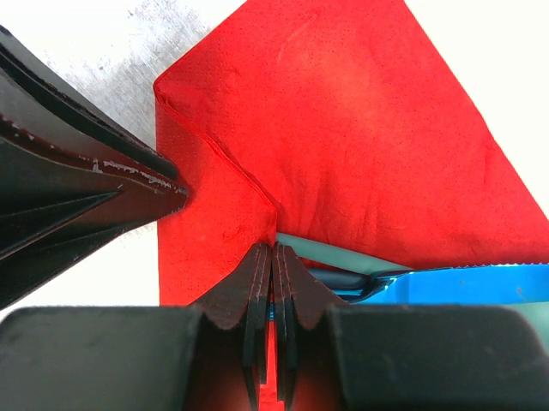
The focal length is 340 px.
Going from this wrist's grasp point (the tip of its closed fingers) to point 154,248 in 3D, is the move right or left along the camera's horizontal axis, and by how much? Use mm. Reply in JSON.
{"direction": "left", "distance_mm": 54}

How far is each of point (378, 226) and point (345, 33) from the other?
83mm

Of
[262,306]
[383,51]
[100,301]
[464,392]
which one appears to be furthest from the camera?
[100,301]

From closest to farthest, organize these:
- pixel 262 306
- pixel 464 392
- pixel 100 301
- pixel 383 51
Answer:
1. pixel 464 392
2. pixel 262 306
3. pixel 383 51
4. pixel 100 301

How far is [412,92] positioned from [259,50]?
0.07 m

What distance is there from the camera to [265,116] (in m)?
0.15

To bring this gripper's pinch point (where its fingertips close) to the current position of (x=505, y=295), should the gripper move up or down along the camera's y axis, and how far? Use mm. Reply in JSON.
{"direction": "down", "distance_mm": 19}

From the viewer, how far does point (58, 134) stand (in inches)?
3.16

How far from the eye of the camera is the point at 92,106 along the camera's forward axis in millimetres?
112

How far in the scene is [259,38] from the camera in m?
0.14

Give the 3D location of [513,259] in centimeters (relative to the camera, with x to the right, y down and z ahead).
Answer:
(10.6, 2.4, 14.7)

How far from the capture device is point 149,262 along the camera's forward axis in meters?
0.17

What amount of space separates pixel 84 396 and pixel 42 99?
0.09 meters

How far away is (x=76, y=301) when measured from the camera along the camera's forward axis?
0.564ft

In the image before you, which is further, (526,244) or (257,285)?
(526,244)

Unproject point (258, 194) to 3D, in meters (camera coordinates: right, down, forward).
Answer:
(-0.006, -0.004, 0.152)

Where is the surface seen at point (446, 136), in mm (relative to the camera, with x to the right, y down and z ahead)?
(73, -29, 141)

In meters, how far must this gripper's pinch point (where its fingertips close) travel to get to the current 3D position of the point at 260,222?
0.01

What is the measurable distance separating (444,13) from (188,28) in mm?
106

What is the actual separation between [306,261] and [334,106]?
0.228 ft

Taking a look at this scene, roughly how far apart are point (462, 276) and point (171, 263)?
12.9 centimetres

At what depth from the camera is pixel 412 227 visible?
149 millimetres

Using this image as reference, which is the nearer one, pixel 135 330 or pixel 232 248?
pixel 135 330

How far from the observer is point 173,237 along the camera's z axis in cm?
15.9

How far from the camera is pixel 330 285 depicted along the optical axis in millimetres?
152

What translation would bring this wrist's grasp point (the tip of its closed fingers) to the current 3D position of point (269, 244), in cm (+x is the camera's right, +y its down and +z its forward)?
(0.2, -0.1, 0.2)

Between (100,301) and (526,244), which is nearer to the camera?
(526,244)
